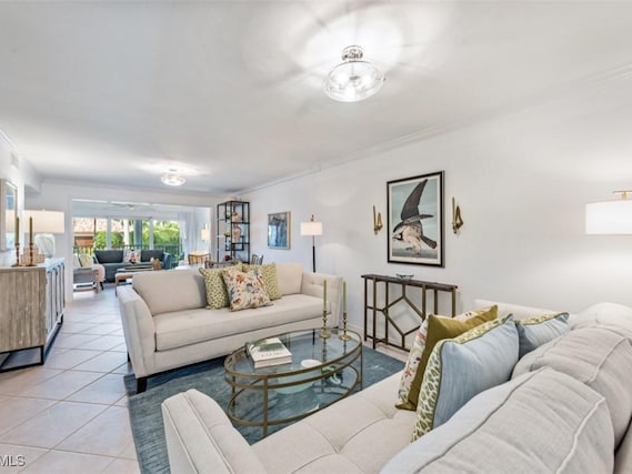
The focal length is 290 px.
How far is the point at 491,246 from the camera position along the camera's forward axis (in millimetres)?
2591

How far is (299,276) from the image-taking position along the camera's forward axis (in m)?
3.80

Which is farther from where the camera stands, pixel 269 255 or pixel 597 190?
pixel 269 255

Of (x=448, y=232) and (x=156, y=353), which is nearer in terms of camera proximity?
(x=156, y=353)

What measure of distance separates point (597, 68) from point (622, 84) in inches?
8.6

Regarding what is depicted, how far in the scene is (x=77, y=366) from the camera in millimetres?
2652

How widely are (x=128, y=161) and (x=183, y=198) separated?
2683 mm

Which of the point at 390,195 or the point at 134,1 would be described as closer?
the point at 134,1

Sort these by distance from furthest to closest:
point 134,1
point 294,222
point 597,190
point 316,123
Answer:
point 294,222, point 316,123, point 597,190, point 134,1

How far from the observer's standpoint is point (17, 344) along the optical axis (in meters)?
2.58

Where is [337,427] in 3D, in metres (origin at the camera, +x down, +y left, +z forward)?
(0.76, -0.08, 1.16)

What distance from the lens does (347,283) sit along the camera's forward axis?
3925 millimetres

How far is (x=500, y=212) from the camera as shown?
2.53 meters

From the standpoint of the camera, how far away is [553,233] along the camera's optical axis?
226 cm

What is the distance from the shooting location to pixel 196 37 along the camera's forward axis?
154cm

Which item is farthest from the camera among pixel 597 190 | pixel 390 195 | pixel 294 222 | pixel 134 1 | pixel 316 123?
pixel 294 222

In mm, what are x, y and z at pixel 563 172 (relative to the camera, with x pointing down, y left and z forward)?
(-467, -1787, 2207)

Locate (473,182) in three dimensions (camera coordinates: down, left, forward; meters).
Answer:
(-0.49, -1.40, 2.69)

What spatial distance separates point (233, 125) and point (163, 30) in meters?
1.31

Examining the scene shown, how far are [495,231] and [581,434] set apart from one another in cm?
228

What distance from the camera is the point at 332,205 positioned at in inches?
164

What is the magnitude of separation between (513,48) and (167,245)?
10977mm

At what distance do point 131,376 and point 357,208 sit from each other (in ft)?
9.73
